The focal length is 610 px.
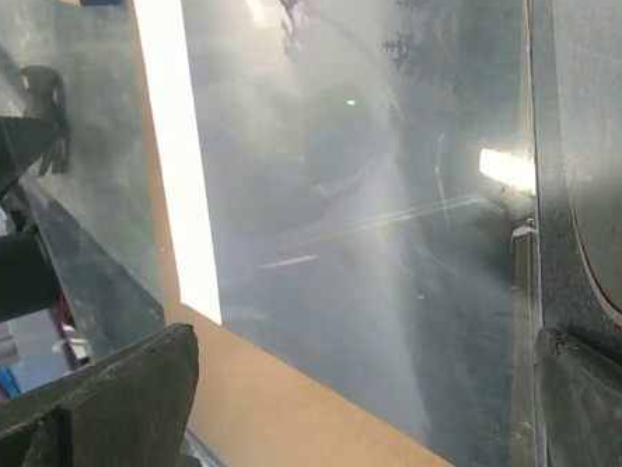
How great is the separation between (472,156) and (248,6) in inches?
4.08

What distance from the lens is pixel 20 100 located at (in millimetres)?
480

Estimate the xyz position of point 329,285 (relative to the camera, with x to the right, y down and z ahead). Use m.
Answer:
(0.007, 0.018, 0.214)

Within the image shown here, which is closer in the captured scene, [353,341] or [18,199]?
[353,341]

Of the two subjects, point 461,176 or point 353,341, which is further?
point 353,341

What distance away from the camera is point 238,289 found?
26.9 cm

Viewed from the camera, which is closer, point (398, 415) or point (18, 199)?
point (398, 415)

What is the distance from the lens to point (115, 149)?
0.356 m

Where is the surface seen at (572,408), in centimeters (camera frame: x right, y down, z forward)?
(5.1, 3.4, 11.2)

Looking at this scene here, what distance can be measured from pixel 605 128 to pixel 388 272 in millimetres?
83

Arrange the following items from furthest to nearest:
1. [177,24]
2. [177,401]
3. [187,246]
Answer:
[187,246]
[177,24]
[177,401]

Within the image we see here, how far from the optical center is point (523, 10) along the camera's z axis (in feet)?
0.425

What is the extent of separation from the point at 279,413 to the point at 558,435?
0.165 metres

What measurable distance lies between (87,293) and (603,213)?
1.337ft

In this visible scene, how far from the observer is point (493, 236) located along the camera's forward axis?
150mm

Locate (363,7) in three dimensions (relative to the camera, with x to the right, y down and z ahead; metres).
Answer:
(0.015, -0.062, 0.169)

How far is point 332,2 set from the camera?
178 millimetres

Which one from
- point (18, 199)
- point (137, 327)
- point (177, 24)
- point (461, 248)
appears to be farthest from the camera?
point (18, 199)

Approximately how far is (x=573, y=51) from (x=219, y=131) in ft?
0.507

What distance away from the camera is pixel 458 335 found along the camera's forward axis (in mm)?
169

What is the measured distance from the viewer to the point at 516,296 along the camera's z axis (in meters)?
0.149

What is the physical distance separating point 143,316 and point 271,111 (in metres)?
0.216

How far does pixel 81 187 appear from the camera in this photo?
42.5cm
